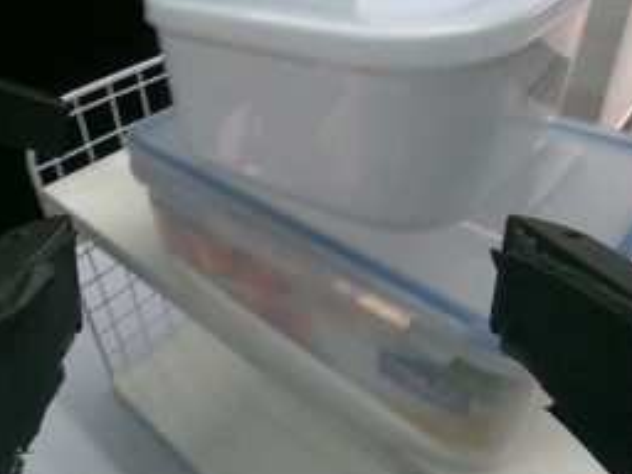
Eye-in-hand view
How far would I have to move to get from the white lidded tub at (374, 67) to the container at (336, 299) in a straight line, in inches? Reply in plain English.
Answer:
Best guess: 3.0 inches.
Distance from camera: which is greater, the white lidded tub at (374, 67) or the container at (336, 299)? Reply in plain English.
Answer:
The container is more distant.
depth from camera for the surface at (522, 435)
Measure in inches. Reply in plain English.
Answer:
7.1 inches, roughly.
So how far is the surface at (206, 196) from the surface at (522, 435), in inches? Reply in plain English.
Answer:
Around 5.2 inches, point to point.
